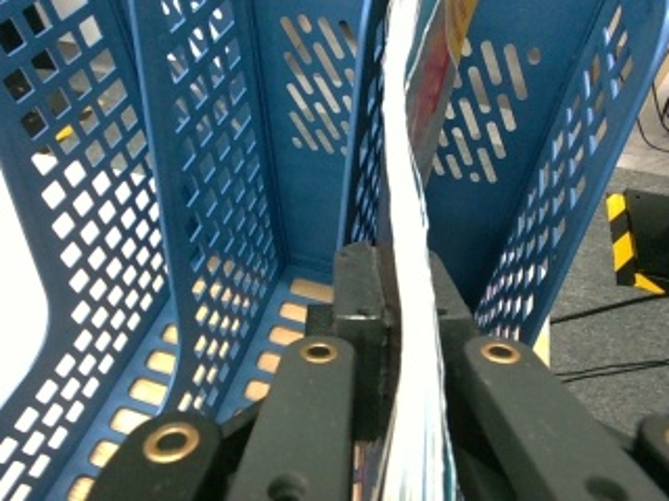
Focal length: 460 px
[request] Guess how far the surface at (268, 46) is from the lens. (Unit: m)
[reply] Close to 0.25 m.
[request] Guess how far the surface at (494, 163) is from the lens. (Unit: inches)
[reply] Approximately 10 in.
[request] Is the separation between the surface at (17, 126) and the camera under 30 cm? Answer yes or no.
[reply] yes
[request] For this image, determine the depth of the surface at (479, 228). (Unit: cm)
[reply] Roughly 30 cm.
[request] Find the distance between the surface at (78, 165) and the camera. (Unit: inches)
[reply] Approximately 10 in.
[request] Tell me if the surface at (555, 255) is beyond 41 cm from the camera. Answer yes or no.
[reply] no
